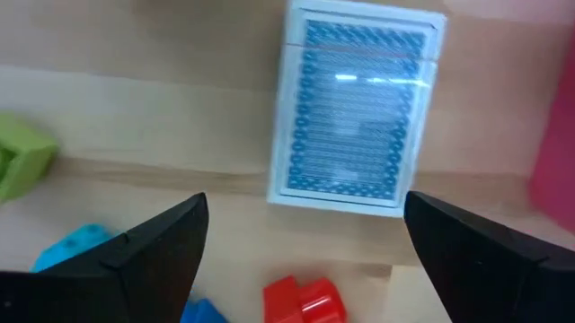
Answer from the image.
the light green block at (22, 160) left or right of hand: left
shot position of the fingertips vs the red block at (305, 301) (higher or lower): higher
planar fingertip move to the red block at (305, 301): left 1 millimeter, down 62 millimeters
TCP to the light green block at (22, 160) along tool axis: 30 millimeters
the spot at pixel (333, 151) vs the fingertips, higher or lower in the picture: higher
